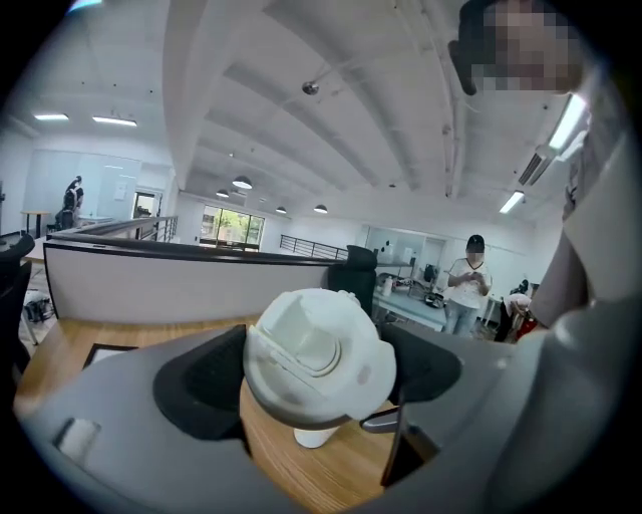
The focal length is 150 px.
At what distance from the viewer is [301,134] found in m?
3.400

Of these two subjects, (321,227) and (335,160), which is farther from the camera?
(321,227)

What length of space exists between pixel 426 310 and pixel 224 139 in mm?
6025

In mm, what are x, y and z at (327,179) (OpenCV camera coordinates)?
(443, -2968, 5594)

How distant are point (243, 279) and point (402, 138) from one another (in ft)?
13.346

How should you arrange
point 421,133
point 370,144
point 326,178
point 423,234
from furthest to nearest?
point 326,178, point 423,234, point 370,144, point 421,133

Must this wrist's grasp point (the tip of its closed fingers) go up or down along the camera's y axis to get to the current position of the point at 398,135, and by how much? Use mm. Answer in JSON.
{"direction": "up", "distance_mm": 2689}

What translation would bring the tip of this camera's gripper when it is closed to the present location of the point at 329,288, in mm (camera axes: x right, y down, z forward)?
(77, 170, 846)

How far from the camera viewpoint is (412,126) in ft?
7.180

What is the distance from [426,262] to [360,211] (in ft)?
10.582

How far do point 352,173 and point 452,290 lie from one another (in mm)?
5200

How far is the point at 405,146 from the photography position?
2.839 meters

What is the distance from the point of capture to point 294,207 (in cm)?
738.8

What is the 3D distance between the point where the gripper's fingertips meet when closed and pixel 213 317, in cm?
62.0

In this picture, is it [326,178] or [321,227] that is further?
[321,227]

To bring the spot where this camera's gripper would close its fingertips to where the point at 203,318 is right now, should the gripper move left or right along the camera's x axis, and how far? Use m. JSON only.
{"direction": "left", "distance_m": 0.453}

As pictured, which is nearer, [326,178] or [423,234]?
[423,234]

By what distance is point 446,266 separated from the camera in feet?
13.589

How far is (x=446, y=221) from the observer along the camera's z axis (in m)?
3.936

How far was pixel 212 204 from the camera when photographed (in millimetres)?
5811

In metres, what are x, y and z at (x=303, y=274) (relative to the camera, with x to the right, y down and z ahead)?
(-0.072, 0.115, 0.833)

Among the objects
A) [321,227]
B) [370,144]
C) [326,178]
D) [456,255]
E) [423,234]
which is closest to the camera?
[370,144]

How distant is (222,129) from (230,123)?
0.328 meters

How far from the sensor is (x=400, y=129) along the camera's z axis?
2374 millimetres

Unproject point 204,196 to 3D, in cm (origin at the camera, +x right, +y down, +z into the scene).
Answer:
(-491.1, -253.8, 548.4)

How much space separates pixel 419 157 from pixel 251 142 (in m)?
4.741

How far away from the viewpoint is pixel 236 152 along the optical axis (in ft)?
13.856
